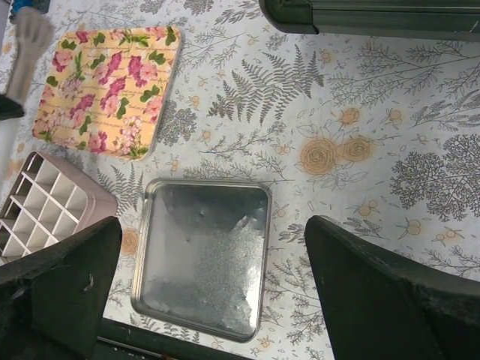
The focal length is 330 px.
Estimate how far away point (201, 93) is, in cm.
46.3
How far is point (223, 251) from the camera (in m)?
0.405
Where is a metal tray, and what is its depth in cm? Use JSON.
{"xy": [199, 275], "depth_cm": 41.5}
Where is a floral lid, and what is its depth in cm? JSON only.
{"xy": [109, 78], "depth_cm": 55.1}
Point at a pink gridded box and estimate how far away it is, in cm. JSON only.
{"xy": [58, 202], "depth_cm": 48.5}
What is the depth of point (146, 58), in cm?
52.0
